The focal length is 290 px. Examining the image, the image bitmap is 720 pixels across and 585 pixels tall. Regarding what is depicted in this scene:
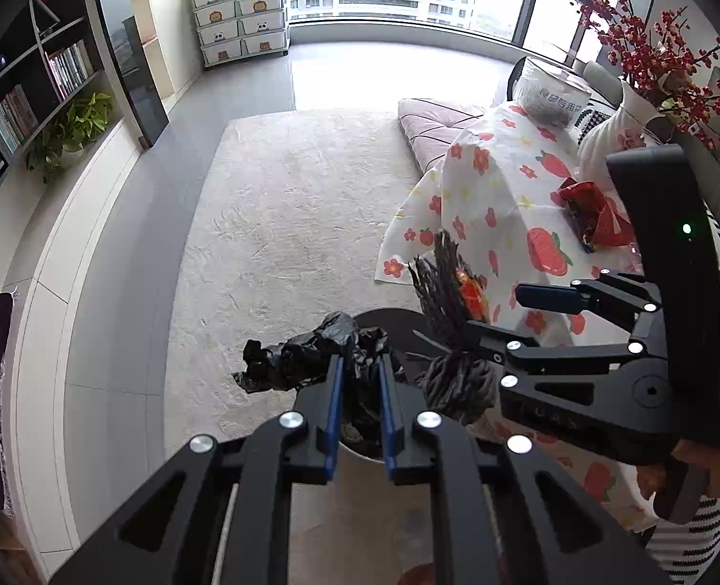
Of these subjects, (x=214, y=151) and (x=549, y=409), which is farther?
(x=214, y=151)

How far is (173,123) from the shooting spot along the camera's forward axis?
1.199 metres

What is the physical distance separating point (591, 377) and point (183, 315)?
84.3 centimetres

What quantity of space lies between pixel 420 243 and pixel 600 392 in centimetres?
74.5

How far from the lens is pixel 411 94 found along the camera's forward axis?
1.320 metres

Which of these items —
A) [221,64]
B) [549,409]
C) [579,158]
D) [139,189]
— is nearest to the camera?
[549,409]

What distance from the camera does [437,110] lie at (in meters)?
1.020

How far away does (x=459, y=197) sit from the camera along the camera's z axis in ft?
1.837

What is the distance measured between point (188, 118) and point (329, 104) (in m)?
0.796

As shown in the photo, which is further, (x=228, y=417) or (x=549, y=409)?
(x=228, y=417)

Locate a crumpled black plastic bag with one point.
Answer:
[301, 359]

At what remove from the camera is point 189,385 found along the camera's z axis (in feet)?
2.034

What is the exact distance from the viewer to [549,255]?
0.339 metres

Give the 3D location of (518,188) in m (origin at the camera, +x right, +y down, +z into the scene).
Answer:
(0.249, -0.164, 0.394)

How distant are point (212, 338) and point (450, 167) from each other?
69.5cm

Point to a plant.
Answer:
[72,125]

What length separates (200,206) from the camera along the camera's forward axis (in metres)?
0.879

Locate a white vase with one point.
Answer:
(602, 139)

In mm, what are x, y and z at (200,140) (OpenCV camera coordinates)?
(-743, -705, 1087)

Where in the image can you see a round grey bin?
(359, 452)

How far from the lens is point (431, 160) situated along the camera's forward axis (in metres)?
0.857

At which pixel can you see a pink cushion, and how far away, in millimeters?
(435, 125), 961 millimeters
